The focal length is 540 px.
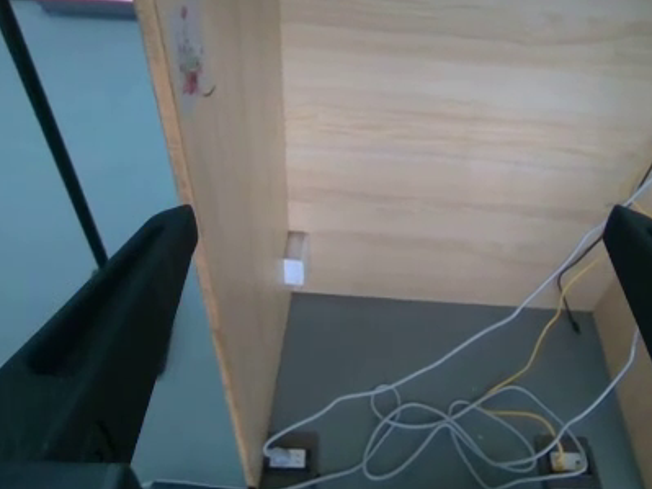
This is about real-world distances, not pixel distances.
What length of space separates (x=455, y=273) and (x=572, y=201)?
289mm

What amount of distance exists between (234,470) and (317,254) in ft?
1.448

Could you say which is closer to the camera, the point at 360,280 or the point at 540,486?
the point at 540,486

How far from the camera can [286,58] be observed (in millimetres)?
859

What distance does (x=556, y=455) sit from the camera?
3.407ft

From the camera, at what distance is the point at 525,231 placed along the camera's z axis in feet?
3.583

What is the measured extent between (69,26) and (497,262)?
1.662m

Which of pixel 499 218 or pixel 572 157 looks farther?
pixel 499 218

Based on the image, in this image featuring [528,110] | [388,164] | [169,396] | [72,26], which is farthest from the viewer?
[72,26]

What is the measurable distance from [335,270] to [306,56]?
0.490 metres

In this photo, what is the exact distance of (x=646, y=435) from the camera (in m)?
1.018

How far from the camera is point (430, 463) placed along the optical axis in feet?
3.392

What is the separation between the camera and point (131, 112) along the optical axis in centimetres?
166.2

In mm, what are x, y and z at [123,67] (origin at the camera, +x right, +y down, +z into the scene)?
(-630, -551, 1797)

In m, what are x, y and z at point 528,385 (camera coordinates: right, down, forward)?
(0.427, 0.297, 1.133)

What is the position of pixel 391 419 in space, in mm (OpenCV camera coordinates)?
(131, 346, 1082)

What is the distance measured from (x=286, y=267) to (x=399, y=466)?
43.0 centimetres

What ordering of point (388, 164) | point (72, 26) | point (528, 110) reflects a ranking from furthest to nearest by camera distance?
point (72, 26)
point (388, 164)
point (528, 110)

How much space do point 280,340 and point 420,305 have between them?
1.113 feet

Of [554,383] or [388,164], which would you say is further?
[554,383]

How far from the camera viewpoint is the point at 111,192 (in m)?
1.465

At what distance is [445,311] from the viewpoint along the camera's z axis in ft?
4.072

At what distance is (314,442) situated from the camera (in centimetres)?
105.7
